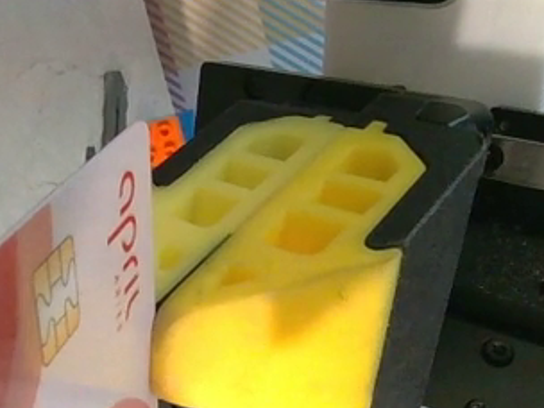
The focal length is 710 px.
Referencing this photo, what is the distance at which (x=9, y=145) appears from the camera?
0.349 meters

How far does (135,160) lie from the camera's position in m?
0.081

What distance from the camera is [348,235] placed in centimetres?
11.2

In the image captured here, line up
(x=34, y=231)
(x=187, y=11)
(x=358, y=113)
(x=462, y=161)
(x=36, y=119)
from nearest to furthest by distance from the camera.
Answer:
(x=34, y=231) < (x=462, y=161) < (x=358, y=113) < (x=36, y=119) < (x=187, y=11)

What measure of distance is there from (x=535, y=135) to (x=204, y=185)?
0.071m

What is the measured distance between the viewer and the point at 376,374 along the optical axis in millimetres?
111

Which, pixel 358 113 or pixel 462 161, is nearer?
pixel 462 161

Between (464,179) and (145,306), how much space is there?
61 mm

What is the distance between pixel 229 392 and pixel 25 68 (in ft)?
1.047

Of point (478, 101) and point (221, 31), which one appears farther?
point (221, 31)

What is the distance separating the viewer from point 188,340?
0.100 m

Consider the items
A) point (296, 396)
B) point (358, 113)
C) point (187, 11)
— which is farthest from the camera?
point (187, 11)

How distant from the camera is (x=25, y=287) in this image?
0.057 metres

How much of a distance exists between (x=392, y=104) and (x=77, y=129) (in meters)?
0.310

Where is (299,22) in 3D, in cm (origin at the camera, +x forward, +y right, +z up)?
(65.0, 2.2, 16.0)

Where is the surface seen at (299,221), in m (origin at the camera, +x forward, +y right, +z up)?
(0.117, 0.004, -0.003)

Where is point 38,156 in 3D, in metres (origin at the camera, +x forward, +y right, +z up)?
(0.373, -0.127, 0.026)

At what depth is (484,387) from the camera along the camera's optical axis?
15.7 cm

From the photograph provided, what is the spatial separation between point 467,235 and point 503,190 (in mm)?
12

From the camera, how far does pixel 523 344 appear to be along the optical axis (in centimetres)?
15.2

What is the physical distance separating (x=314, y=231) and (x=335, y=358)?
0.021 meters

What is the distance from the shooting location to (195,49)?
0.670 m

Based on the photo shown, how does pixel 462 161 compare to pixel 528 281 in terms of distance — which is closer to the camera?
pixel 462 161
